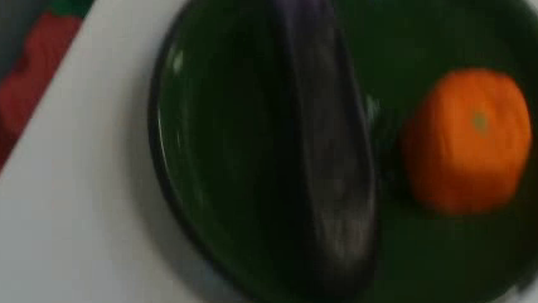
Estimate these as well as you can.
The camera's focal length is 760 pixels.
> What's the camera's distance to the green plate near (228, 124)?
About 40.3 cm from the camera.
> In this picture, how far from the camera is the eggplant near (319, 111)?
Estimated at 36.8 cm.
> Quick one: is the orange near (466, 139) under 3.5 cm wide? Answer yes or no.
No.
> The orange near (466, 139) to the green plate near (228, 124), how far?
Best guess: 12.2 cm.
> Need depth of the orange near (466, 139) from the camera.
Looks like 36.9 cm.
